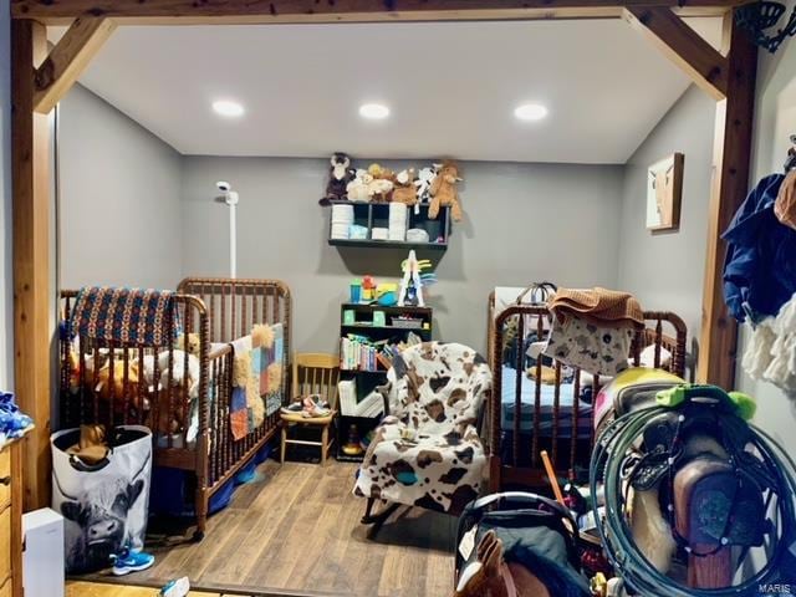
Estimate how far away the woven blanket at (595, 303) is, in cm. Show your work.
Endpoints: (547, 302), (642, 309)
True size ≈ 35.4 cm
Size in pixels = √((642 − 547)² + (309 − 302)²) = 95 px
Focal length ≈ 530 px
Distance = focal length × true size / size in pixels = 530 × 35.4 / 95 = 197.5 cm
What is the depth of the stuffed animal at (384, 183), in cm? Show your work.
Endpoints: (378, 163), (378, 201)
True size ≈ 26.6 cm
Size in pixels = 201 − 163 = 38 px
Distance = focal length × true size / size in pixels = 530 × 26.6 / 38 = 371.0 cm
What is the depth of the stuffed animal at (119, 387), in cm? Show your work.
Endpoints: (94, 386), (145, 386)
True size ≈ 24.3 cm
Size in pixels = 145 − 94 = 51 px
Distance = focal length × true size / size in pixels = 530 × 24.3 / 51 = 252.5 cm
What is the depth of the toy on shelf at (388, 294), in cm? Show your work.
Endpoints: (386, 282), (386, 306)
True size ≈ 17.5 cm
Size in pixels = 306 − 282 = 24 px
Distance = focal length × true size / size in pixels = 530 × 17.5 / 24 = 386.5 cm
